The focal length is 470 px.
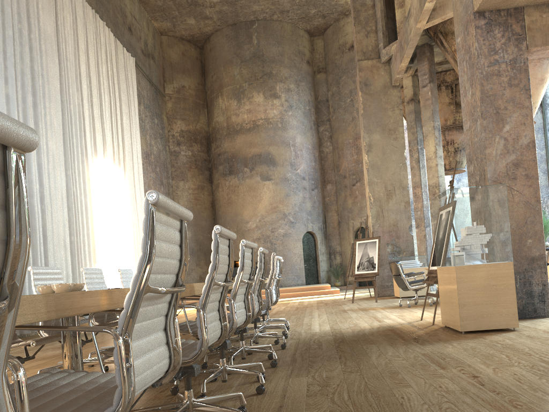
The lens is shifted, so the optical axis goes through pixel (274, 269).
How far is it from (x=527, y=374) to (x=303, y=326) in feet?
13.4

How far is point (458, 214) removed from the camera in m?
50.3

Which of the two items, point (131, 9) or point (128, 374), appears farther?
point (131, 9)

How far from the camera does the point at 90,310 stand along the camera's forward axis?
136cm

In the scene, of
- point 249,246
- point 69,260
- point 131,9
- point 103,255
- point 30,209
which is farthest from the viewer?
point 131,9

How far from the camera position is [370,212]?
42.1ft

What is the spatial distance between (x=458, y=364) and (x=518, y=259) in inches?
116

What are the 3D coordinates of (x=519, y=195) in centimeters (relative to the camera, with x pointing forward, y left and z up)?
(581, -302, 91)

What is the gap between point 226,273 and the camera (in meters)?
2.57

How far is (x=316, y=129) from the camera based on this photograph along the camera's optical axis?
21012 mm

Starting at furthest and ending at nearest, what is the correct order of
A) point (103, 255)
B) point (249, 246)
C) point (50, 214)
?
point (103, 255)
point (50, 214)
point (249, 246)

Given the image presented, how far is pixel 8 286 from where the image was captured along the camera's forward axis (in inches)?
28.8

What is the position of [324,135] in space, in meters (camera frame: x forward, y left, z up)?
(21.37, -2.25, 6.06)

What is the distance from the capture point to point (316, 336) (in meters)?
5.75

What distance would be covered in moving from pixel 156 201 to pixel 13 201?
58 cm

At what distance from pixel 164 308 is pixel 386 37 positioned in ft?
44.2

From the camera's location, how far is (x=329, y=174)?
21.3 meters

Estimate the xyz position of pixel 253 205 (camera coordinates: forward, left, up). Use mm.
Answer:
(19676, 862, 2672)

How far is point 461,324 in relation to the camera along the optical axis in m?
4.96

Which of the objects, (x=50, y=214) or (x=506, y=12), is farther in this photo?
(x=50, y=214)

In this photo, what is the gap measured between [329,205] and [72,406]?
2049 centimetres

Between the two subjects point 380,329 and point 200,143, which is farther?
point 200,143

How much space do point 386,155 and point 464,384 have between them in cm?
1076
